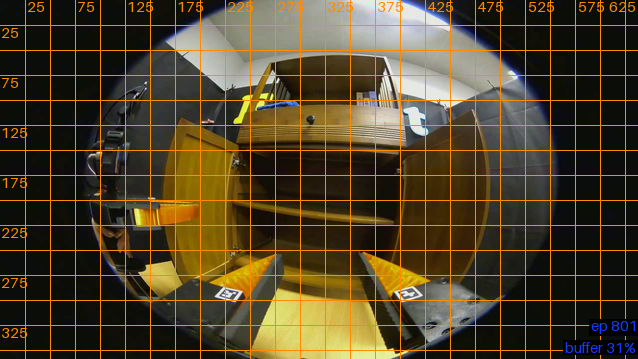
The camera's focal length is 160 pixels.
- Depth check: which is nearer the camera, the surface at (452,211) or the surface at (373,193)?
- the surface at (452,211)
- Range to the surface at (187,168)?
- ~31.1 cm
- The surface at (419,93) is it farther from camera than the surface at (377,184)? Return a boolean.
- true
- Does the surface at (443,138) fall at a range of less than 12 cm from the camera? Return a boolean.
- false
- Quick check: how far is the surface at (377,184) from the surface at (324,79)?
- ~79.8 cm
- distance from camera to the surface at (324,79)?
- ~79.3 cm
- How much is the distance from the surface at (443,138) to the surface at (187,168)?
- ~59.4 cm
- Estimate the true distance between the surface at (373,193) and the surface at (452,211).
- ~66.2 cm
